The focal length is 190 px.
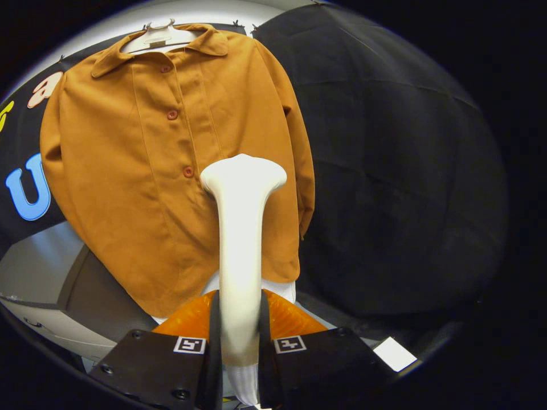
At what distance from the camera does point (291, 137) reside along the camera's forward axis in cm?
32.6

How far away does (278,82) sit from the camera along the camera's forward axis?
0.272 m

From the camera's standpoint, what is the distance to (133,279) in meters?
0.223

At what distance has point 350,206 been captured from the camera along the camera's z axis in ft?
2.197

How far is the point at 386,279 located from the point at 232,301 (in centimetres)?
74.4

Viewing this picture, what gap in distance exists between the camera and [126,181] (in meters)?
0.194

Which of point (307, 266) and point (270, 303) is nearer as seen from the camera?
point (270, 303)

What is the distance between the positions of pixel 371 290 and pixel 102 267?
912mm

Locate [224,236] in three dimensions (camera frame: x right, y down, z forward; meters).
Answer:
(-0.037, 0.027, 0.135)

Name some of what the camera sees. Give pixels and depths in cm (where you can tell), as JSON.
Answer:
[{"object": "orange-brown buttoned shirt", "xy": [146, 171], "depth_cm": 20.6}, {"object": "dark cloth wall", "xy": [396, 171], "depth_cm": 48.8}, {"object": "pale hanger", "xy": [157, 36]}, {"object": "hem", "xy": [193, 287], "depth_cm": 29.2}, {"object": "white garment steamer", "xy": [242, 228], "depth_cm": 13.6}]

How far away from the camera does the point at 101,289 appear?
0.173m

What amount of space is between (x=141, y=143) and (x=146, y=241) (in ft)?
0.546

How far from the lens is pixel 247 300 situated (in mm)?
108

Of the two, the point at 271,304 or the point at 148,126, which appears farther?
the point at 148,126

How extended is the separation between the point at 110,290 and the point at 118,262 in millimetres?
82

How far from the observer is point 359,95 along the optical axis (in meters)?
0.478

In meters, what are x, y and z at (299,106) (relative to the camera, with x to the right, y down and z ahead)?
(0.134, -0.482, 0.697)
